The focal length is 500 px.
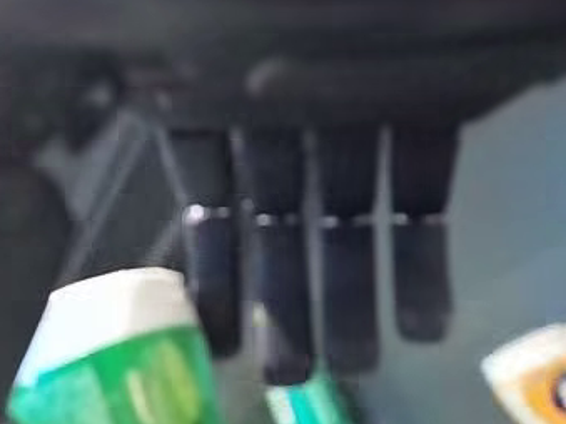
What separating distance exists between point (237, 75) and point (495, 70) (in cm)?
3.5

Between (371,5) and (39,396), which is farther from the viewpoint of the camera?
(39,396)

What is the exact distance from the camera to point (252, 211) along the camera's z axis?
123 millimetres

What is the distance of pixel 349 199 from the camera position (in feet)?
0.377

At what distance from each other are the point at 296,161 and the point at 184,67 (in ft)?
0.148

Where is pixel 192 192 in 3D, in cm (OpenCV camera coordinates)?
(-2.1, -0.4, 12.0)

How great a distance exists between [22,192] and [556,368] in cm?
26.0

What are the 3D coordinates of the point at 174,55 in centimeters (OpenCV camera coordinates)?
(-1.3, -1.9, 6.4)

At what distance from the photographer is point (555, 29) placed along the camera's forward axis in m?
0.060

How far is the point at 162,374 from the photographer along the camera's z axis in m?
0.105

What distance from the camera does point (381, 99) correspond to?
0.077 meters

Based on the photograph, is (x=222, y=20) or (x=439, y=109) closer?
(x=222, y=20)

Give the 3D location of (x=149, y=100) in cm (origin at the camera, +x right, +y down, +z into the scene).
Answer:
(-2.0, -1.7, 8.0)

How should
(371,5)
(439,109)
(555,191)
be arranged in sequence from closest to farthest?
(371,5)
(439,109)
(555,191)

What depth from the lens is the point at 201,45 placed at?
0.203ft

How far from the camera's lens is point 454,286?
383 millimetres

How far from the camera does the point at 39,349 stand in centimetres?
10.0

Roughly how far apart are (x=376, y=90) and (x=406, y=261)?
0.047m

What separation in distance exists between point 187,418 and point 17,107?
68 millimetres

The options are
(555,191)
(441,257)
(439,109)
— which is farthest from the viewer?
(555,191)

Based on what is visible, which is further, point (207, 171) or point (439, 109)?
point (207, 171)

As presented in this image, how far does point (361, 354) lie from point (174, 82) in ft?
0.231

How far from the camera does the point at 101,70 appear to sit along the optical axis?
2.57 inches
